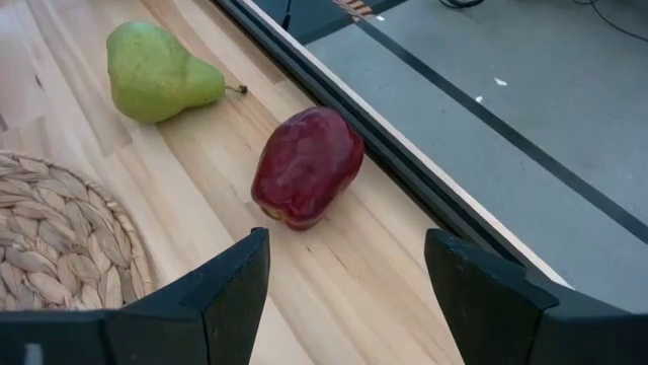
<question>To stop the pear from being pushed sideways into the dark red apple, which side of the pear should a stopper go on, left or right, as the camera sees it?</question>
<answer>Right</answer>
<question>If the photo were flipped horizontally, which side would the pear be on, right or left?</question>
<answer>Right</answer>
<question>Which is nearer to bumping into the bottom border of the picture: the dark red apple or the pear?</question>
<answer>The dark red apple</answer>
